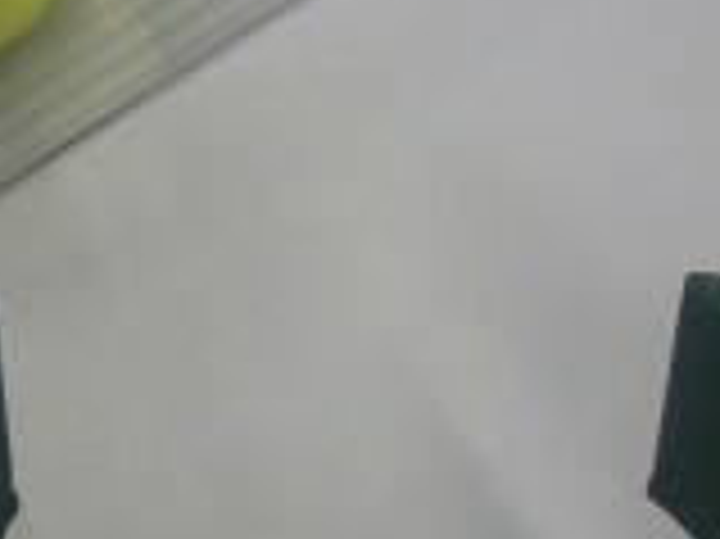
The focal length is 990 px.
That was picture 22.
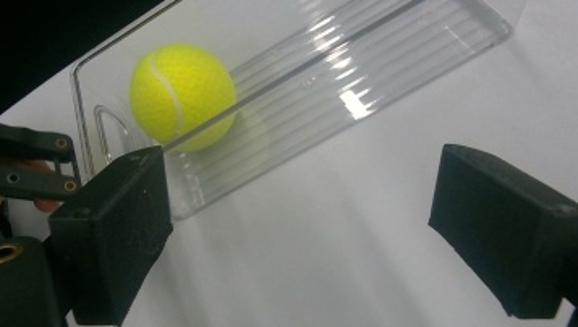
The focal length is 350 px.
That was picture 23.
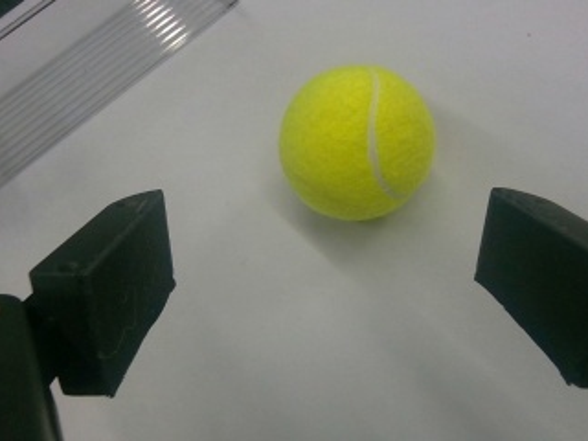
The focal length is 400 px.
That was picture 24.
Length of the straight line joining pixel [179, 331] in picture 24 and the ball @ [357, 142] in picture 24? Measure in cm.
12.4 cm
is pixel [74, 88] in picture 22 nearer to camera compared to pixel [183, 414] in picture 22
no
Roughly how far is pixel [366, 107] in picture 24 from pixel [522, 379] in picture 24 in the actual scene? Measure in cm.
11.8 cm
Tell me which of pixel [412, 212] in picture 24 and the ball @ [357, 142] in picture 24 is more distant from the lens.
pixel [412, 212] in picture 24
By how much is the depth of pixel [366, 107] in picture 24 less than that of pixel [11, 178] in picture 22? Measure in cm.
10.8 cm
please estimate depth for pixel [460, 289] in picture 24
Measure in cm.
17.0 cm
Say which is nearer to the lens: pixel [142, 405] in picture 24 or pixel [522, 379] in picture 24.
pixel [522, 379] in picture 24
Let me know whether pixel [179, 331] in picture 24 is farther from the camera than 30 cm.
no
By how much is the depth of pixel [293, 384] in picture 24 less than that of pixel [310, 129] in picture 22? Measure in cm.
7.1 cm
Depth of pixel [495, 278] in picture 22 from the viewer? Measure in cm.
20.9 cm
